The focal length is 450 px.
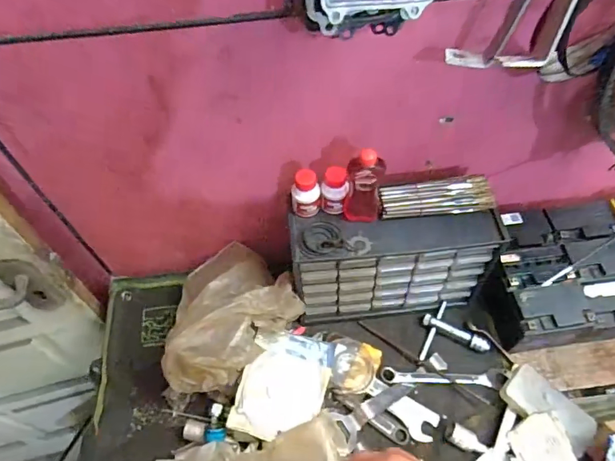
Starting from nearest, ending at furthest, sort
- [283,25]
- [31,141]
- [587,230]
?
[283,25]
[31,141]
[587,230]

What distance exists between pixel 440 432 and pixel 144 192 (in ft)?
1.88

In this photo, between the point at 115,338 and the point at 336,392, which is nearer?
the point at 336,392

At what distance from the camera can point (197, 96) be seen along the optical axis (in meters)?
0.56

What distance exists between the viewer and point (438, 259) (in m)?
0.65

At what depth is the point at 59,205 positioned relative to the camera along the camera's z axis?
26.46 inches

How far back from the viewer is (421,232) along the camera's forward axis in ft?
2.08

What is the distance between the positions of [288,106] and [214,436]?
457mm

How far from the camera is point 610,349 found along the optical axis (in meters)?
0.73

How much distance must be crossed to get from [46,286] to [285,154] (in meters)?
0.42

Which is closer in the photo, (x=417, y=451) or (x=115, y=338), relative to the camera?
(x=417, y=451)

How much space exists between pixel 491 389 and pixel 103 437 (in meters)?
0.59

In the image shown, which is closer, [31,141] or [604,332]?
[31,141]

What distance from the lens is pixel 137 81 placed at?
1.766 feet

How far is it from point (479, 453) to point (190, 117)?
0.61 metres

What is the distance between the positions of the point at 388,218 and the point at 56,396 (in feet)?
3.02

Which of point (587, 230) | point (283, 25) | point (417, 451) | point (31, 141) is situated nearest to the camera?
point (283, 25)

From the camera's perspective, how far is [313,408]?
66.1 centimetres

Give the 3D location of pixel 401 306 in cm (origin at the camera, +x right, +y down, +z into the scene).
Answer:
(15.8, 12.8, 75.7)

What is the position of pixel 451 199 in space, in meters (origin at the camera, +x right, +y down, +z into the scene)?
(0.201, -0.043, 0.630)

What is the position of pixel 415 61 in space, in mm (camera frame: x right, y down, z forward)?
(129, -203, 542)

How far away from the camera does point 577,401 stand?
0.69m

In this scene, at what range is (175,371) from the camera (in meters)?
0.59
